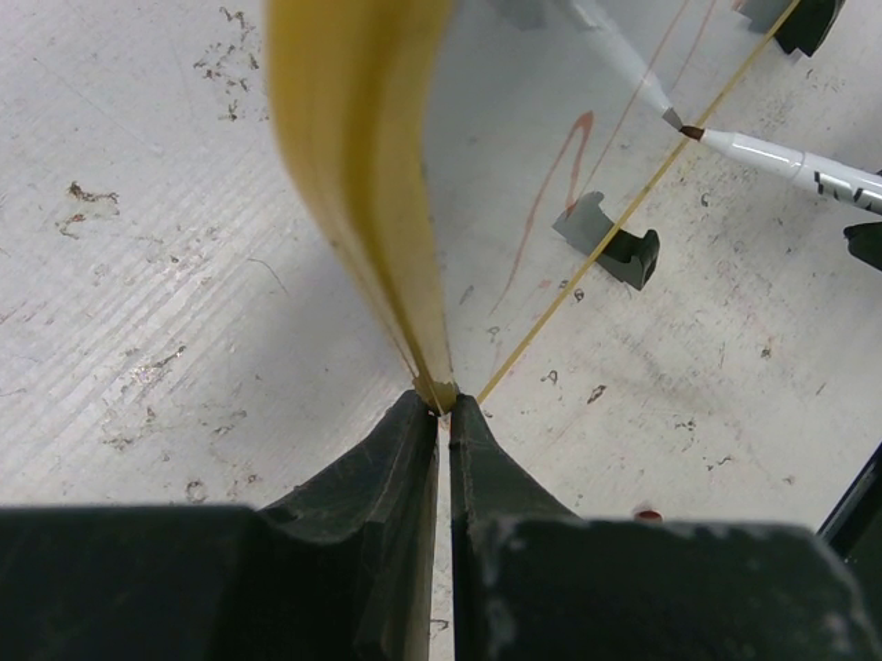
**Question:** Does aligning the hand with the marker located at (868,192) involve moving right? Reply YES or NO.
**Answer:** YES

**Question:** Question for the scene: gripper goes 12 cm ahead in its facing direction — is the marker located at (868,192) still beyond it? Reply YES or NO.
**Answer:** NO

